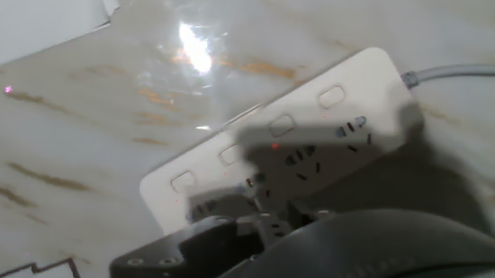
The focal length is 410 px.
> I'd like to know the width of the power strip seen at (298, 143).
7.4 cm
> In the real world, how long is the power strip seen at (298, 143)?
20.4 cm
> At what distance from the camera does the power strip seen at (298, 143) appear?
29.6 cm
